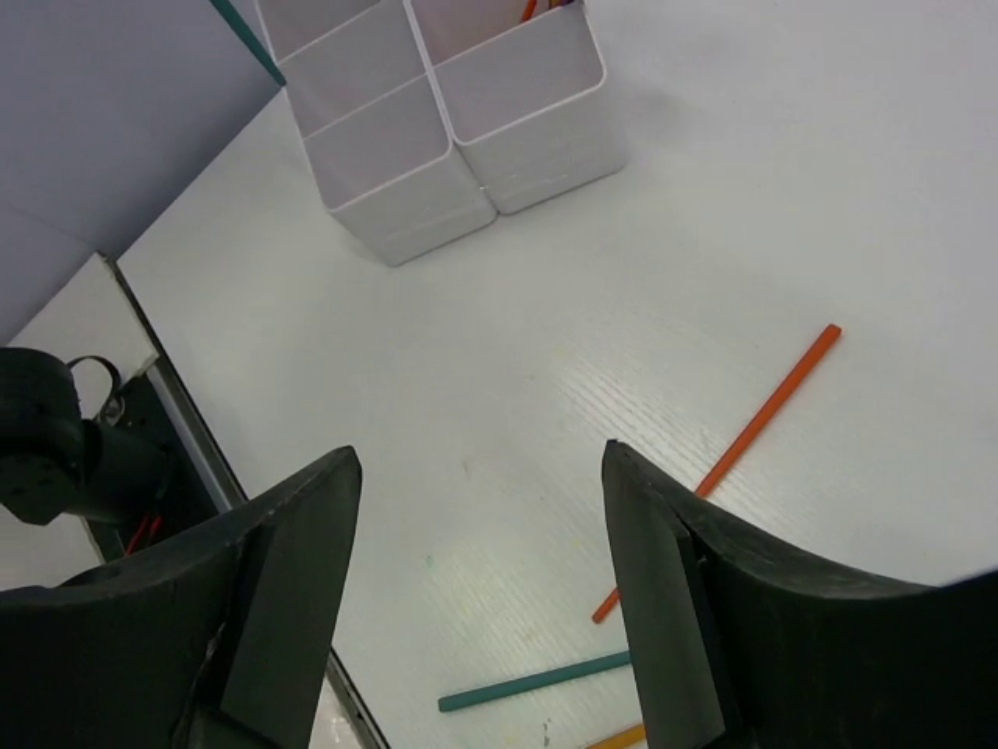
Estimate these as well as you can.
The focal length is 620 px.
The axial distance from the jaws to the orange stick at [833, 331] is thirteen centimetres.
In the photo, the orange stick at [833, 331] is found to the right of the gripper.
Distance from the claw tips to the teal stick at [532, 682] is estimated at twenty centimetres.
